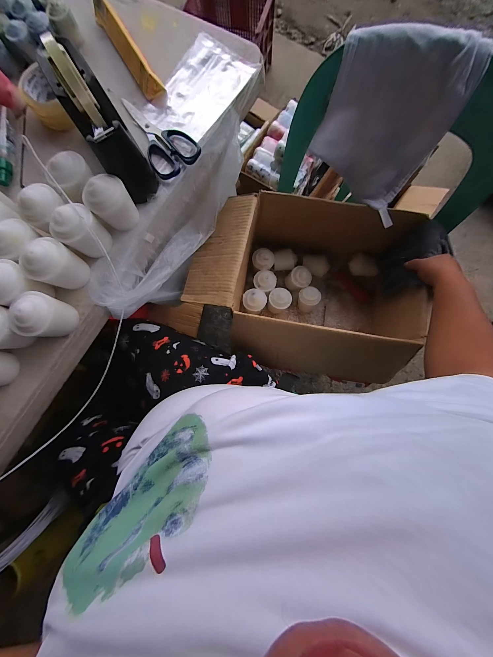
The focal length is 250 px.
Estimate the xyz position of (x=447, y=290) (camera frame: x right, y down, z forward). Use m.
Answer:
(0.323, -0.061, 0.393)

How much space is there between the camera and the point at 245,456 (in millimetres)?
191

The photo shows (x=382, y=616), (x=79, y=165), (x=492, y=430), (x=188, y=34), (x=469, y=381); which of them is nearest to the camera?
(x=382, y=616)

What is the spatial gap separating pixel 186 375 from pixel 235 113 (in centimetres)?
46.4

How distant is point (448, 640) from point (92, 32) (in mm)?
832

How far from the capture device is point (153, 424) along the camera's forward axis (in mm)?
359

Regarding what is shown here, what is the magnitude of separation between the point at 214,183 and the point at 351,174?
0.294 m

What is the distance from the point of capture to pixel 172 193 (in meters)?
0.397

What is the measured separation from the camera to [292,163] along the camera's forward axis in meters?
0.535

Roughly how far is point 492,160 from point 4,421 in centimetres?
87.6

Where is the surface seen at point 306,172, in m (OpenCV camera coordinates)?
(0.205, -0.532, 0.839)

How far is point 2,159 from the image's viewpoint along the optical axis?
0.398 m

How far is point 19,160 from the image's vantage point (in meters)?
0.414

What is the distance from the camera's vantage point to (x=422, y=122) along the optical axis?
42.6 centimetres

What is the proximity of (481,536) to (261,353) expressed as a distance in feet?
1.332

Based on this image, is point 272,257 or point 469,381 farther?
point 272,257

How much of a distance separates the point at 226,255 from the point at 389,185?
36.3 centimetres

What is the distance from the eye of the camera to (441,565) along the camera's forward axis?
0.115 metres

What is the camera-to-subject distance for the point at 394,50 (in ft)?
1.245

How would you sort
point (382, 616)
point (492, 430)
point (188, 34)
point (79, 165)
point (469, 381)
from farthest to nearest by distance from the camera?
point (188, 34)
point (79, 165)
point (469, 381)
point (492, 430)
point (382, 616)

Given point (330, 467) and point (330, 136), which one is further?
point (330, 136)

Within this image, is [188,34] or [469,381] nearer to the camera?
[469,381]

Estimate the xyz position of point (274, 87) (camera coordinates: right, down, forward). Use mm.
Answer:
(157, -1376, 1397)
